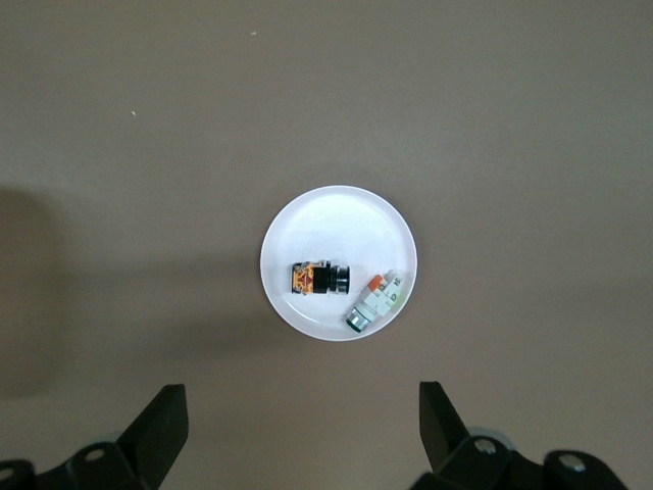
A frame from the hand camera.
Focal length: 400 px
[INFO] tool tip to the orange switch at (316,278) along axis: 28.7 centimetres.
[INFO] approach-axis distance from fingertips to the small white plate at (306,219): 31.4 centimetres.
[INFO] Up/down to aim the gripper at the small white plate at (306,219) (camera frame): Up.
